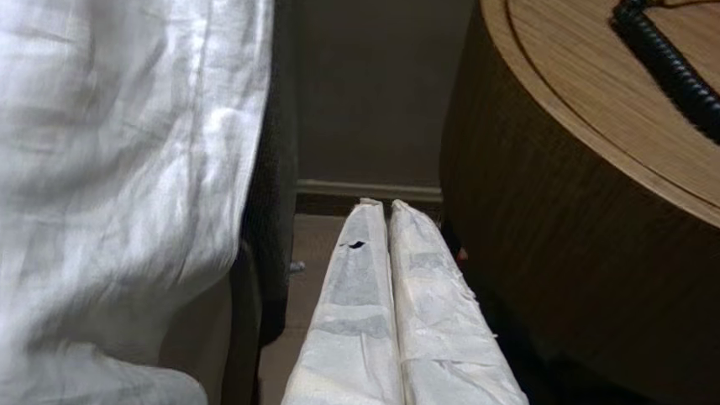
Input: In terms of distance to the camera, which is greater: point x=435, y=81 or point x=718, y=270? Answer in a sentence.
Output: Of the two, point x=435, y=81 and point x=718, y=270, the farther is point x=435, y=81.
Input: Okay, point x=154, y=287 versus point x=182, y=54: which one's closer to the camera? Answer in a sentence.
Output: Of point x=154, y=287 and point x=182, y=54, the lower depth value goes to point x=154, y=287.
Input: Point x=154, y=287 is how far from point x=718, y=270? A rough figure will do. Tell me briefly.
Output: Straight-line distance, point x=718, y=270 to point x=154, y=287: 26 cm.
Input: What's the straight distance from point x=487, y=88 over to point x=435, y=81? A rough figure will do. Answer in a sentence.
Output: Between point x=487, y=88 and point x=435, y=81, the distance is 43 cm.
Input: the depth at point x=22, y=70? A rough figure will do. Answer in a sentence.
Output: The distance between the camera and point x=22, y=70 comes out to 20 cm.
